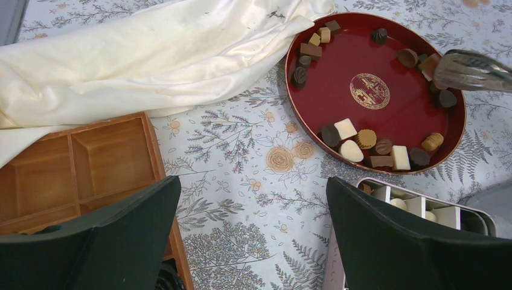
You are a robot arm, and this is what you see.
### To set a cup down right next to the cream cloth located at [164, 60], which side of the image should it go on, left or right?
left

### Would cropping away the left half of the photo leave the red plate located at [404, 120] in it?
yes

